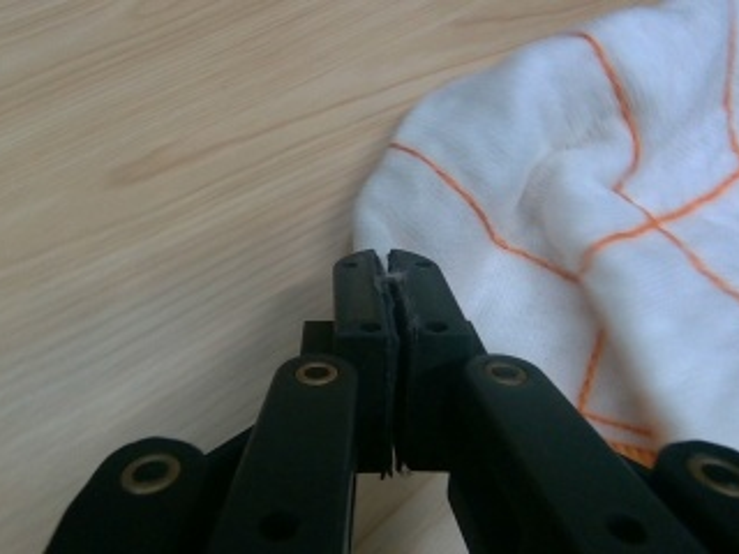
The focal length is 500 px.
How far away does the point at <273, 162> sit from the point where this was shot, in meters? ~0.135 meters
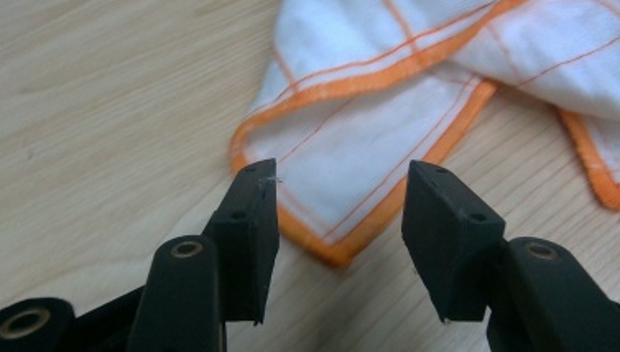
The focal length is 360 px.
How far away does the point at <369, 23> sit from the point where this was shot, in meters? ~0.130 meters
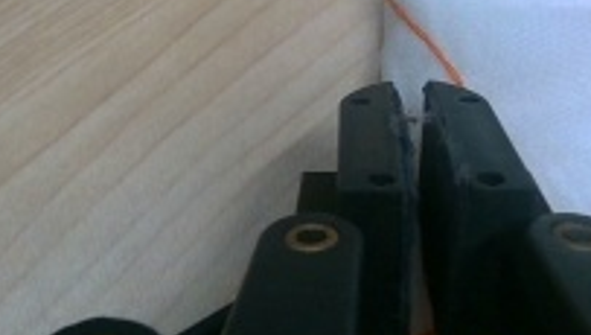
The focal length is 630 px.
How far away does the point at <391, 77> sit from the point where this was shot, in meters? ~0.113 meters
